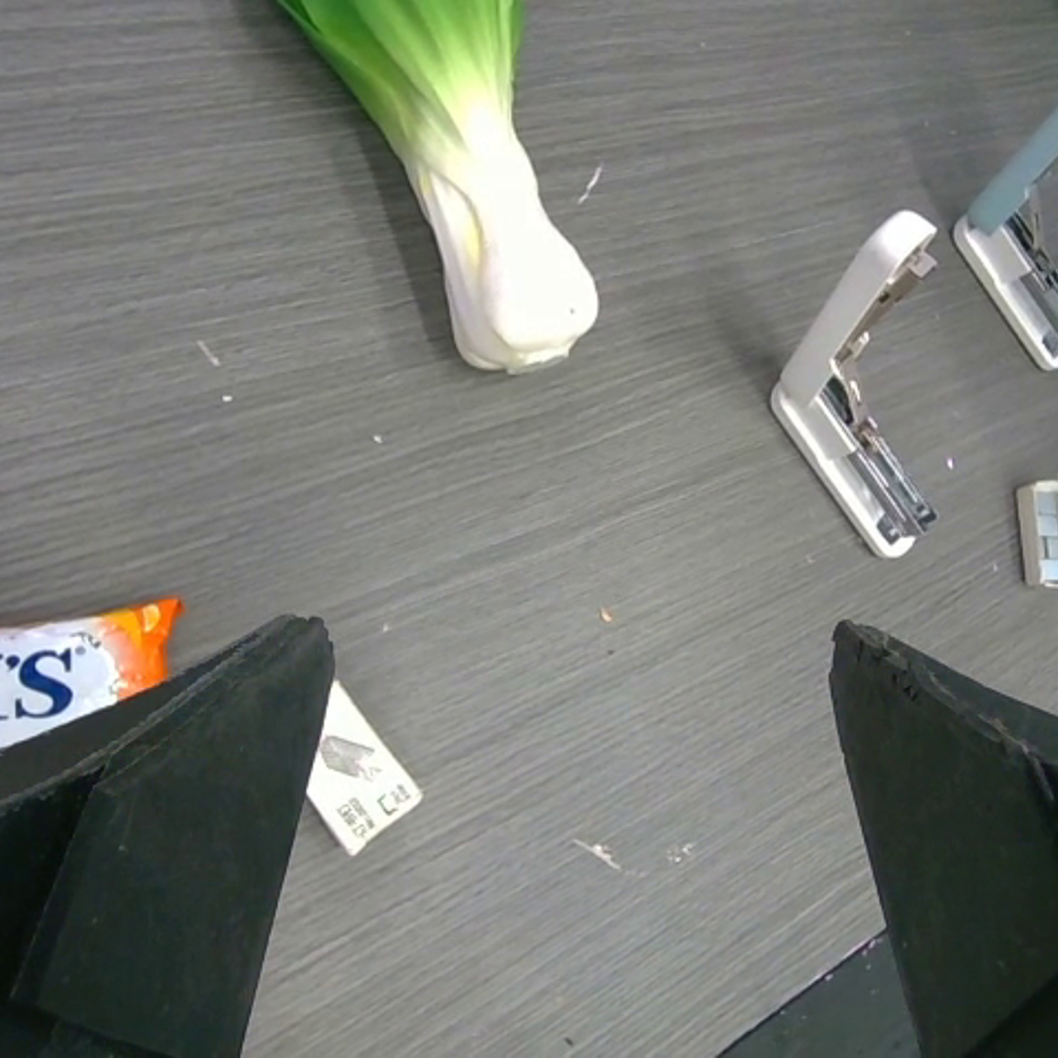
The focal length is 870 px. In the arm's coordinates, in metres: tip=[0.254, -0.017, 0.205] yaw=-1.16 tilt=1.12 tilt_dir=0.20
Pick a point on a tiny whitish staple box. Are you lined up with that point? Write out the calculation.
Tiny whitish staple box: pixel (362, 787)
Spot straight below the gripper: (375, 677)
Offset right in the image ≈ -0.006 m
Offset up in the image ≈ -0.038 m
Image right, in the arm's axes = (cos(yaw), sin(yaw)) = (cos(-1.16), sin(-1.16)) = (0.399, -0.917)
Image up, in the arm's axes = (-sin(yaw), cos(yaw)) = (0.917, 0.399)
Move = offset right × image right + offset up × image up = -0.006 × (0.399, -0.917) + (-0.038) × (0.917, 0.399) = (-0.037, -0.010) m
Target = tip + move = (0.254, -0.017) + (-0.037, -0.010) = (0.217, -0.027) m
Distance to move = √((-0.037)² + (-0.010)²) = 0.038 m
Lined up (within 0.02 m)? 0.038 ≥ 0.02, so no
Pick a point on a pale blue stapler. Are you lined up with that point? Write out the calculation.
Pale blue stapler: pixel (999, 232)
Spot straight below the gripper: (375, 677)
Offset right in the image ≈ 0.323 m
Offset up in the image ≈ 0.246 m
Image right, in the arm's axes = (cos(yaw), sin(yaw)) = (cos(-1.16), sin(-1.16)) = (0.399, -0.917)
Image up, in the arm's axes = (-sin(yaw), cos(yaw)) = (0.917, 0.399)
Move = offset right × image right + offset up × image up = 0.323 × (0.399, -0.917) + 0.246 × (0.917, 0.399) = (0.354, -0.198) m
Target = tip + move = (0.254, -0.017) + (0.354, -0.198) = (0.608, -0.215) m
Distance to move = √(0.354² + (-0.198)²) = 0.406 m
Lined up (within 0.02 m)? 0.406 ≥ 0.02, so no
